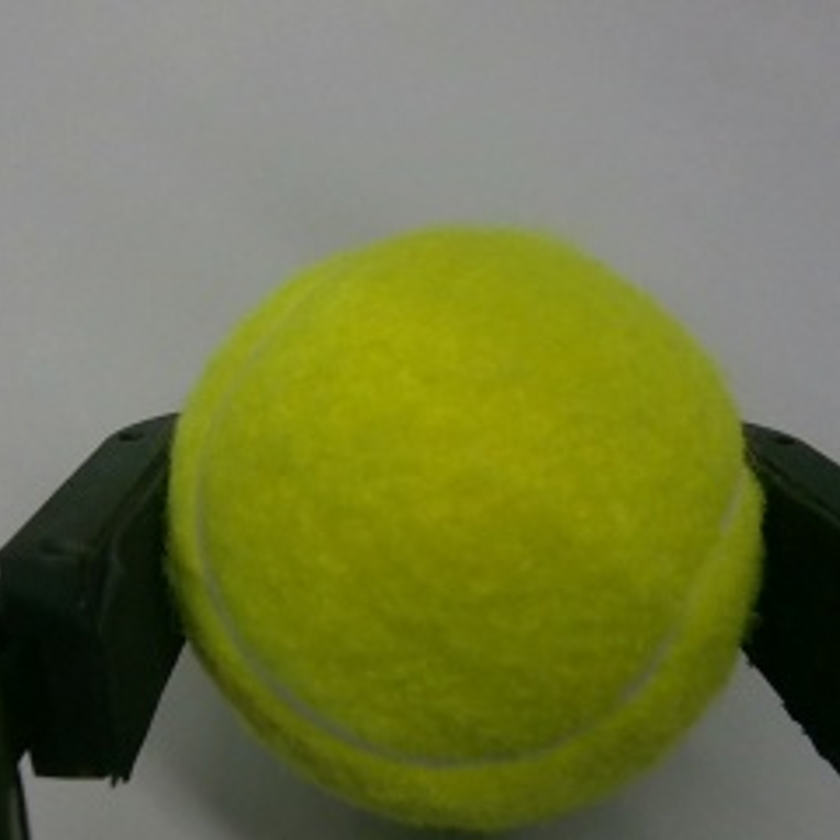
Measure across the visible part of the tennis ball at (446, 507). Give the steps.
Physical size: about 6.0 cm
Endpoints: (252, 314), (676, 737)
Size in the image = sqrt((676 - 252)^2 + (737 - 314)^2) = 599 px
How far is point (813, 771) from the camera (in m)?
0.117
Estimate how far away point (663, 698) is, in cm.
7.1
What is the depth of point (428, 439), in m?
0.066
